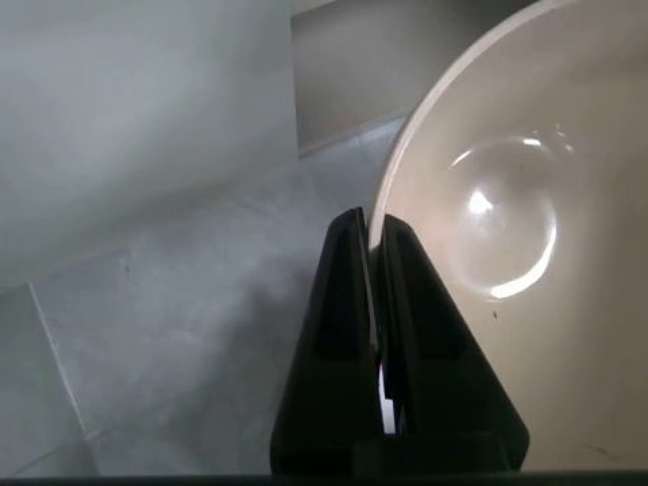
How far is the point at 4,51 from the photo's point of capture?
0.208 m

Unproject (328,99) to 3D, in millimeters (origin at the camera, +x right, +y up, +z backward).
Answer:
(6, 177, -543)

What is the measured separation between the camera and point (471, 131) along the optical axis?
141mm

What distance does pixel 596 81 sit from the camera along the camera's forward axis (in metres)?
0.133

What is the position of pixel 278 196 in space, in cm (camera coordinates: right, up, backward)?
(-7.0, 7.2, -68.1)

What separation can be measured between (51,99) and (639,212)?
294 millimetres

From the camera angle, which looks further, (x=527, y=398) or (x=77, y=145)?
(x=77, y=145)

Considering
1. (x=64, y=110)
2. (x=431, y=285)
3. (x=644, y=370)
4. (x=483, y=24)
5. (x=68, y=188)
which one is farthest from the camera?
(x=483, y=24)

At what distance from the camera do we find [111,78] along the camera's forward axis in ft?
0.851

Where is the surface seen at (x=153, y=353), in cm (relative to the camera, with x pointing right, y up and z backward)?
(-25.1, -16.2, -64.8)

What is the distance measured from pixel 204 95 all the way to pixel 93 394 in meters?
0.517

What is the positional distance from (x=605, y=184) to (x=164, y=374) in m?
0.636

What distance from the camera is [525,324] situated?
6.22 inches

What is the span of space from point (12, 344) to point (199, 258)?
0.844 ft

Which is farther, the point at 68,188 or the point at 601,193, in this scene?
the point at 68,188

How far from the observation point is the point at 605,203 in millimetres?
156

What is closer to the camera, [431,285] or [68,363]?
[431,285]

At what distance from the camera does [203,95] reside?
32.0 cm

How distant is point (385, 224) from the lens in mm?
98

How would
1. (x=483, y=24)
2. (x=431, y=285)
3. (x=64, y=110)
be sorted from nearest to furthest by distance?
(x=431, y=285) < (x=64, y=110) < (x=483, y=24)

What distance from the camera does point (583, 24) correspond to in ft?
0.364

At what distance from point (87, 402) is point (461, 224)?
0.662 metres

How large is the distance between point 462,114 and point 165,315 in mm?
608
